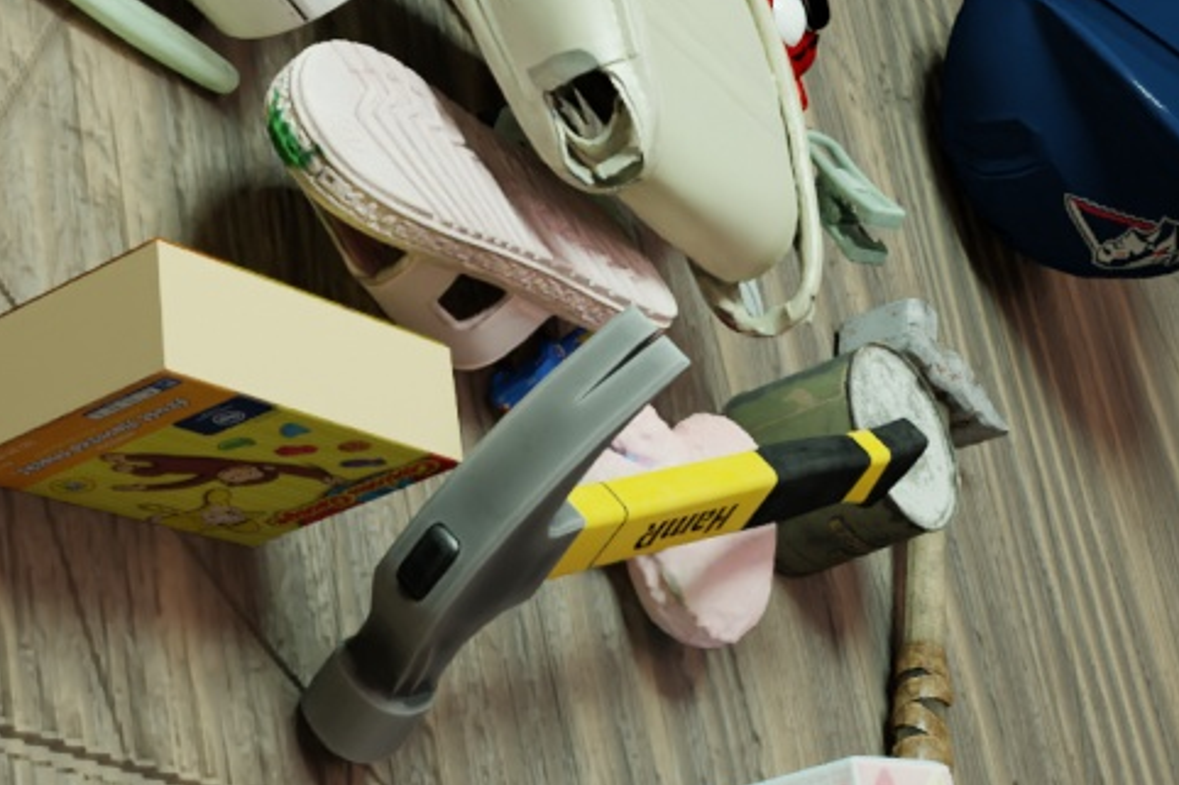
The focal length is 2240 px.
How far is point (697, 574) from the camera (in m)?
0.88
